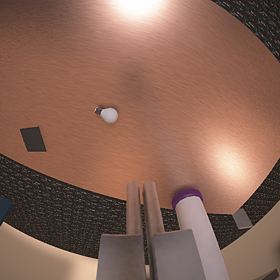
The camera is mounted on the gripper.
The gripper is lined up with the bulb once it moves 43 millimeters to the left and 9 millimeters up.
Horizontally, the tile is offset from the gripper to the left.
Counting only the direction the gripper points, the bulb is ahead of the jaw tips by 154 millimeters.
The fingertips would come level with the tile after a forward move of 183 millimeters.
